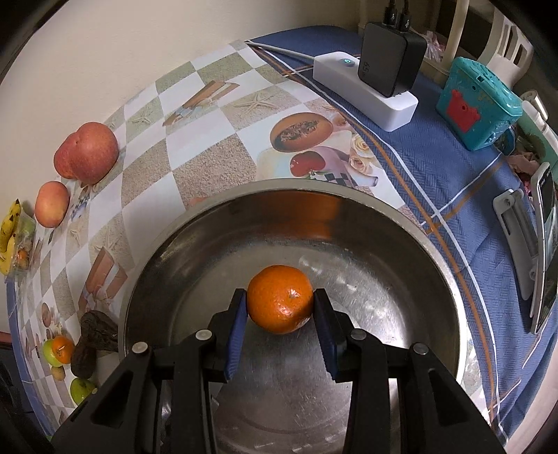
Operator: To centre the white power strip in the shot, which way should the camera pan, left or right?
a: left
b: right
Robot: b
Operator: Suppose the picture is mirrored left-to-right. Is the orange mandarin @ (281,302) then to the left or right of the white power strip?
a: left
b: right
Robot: b
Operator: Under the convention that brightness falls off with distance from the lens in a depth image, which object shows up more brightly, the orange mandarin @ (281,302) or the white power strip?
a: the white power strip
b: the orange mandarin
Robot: b
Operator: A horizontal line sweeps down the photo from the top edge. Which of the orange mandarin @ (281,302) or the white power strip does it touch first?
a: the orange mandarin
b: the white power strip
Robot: b
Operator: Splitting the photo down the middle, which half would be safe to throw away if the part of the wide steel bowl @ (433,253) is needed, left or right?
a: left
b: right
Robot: a
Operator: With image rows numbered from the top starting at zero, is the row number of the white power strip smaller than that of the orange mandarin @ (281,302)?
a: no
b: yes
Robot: b
